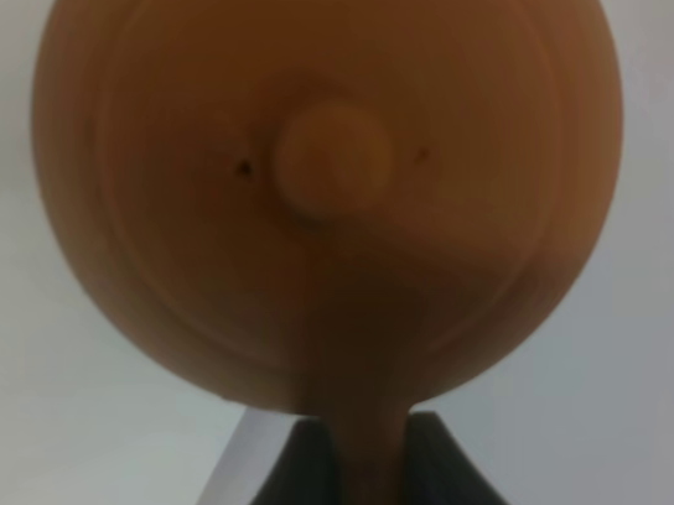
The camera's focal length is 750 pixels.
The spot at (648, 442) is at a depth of 16 inches.
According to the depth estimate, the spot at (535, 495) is 16 inches from the camera.
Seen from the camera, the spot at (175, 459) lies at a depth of 15 inches.
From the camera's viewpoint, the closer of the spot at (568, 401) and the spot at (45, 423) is the spot at (45, 423).
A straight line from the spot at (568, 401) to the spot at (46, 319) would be 10 inches long.
